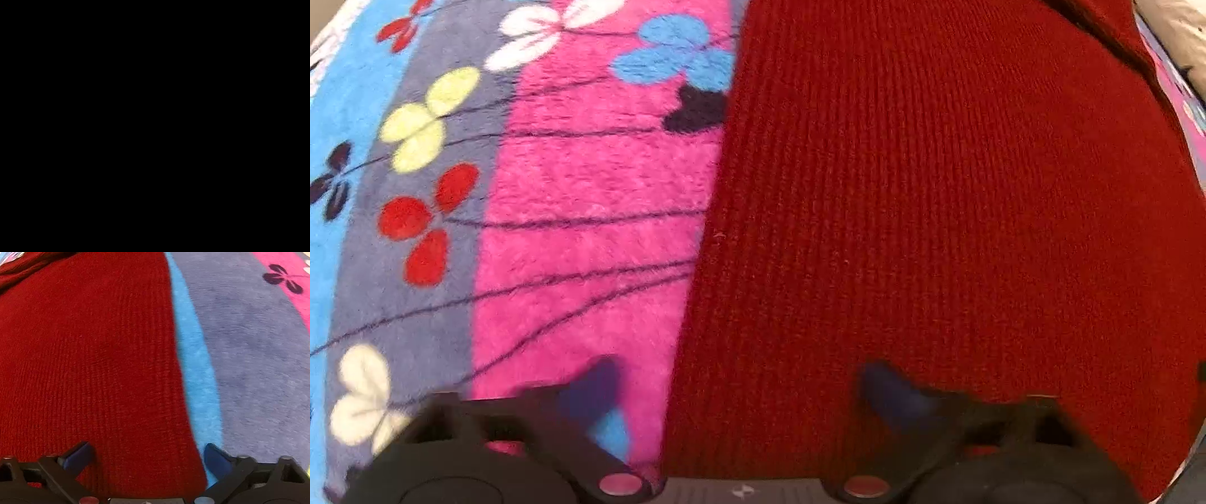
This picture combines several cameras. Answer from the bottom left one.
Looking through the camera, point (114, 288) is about 21.5 centimetres away.
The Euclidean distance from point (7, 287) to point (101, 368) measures 38.3 centimetres.
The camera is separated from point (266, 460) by 12.7 centimetres.
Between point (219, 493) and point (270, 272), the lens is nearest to point (219, 493).
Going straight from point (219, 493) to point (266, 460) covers 9.7 centimetres.
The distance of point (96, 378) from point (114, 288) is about 11.7 centimetres.
